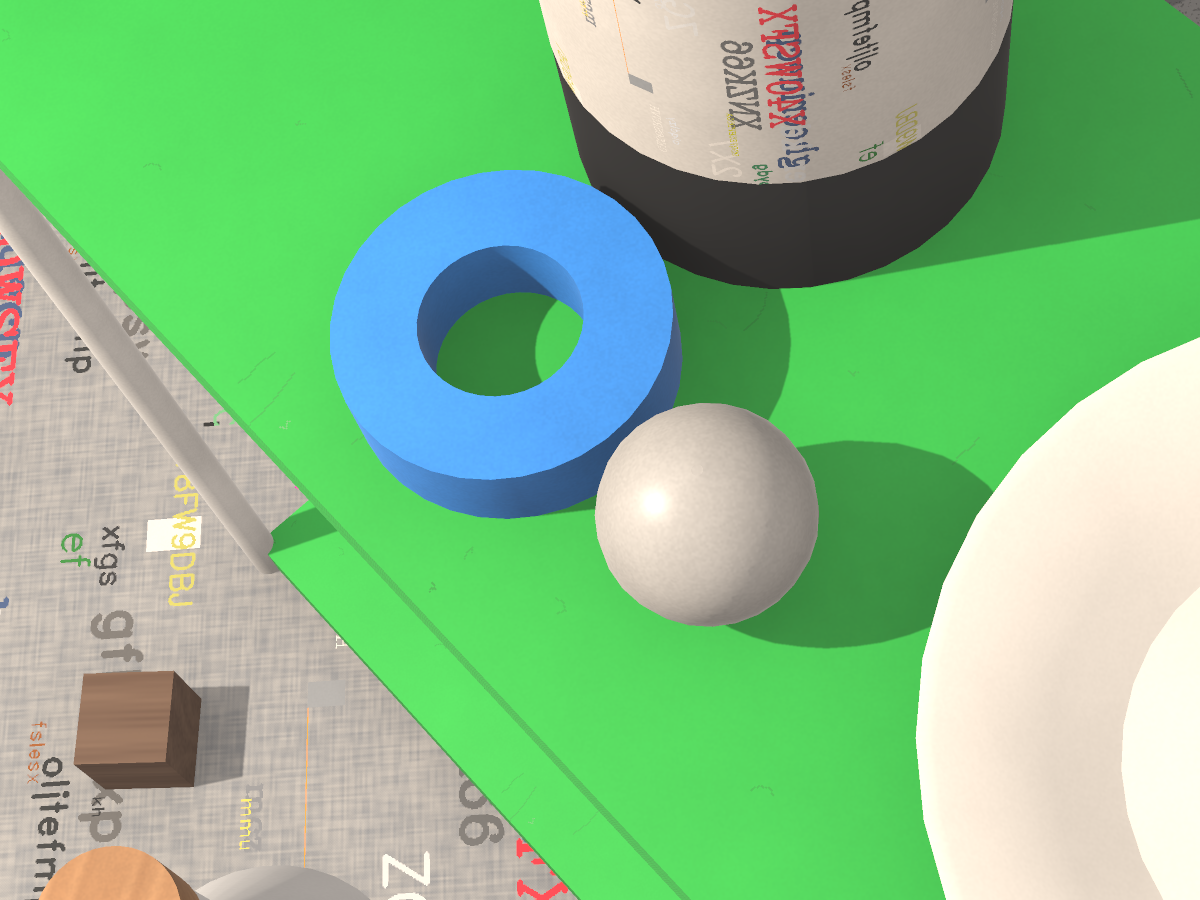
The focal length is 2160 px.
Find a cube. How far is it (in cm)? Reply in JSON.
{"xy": [138, 730], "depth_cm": 72.2}
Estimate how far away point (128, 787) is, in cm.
74.7
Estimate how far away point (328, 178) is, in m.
0.448
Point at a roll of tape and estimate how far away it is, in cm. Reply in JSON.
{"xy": [472, 266], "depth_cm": 41.9}
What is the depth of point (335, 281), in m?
0.438
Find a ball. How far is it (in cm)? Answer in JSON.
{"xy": [707, 514], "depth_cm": 36.5}
